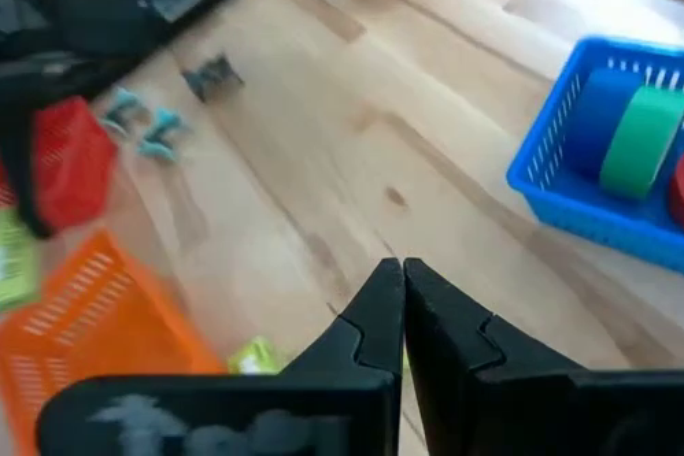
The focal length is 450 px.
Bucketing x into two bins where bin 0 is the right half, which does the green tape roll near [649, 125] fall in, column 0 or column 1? Column 0.
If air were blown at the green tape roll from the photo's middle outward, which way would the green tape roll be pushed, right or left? Right.
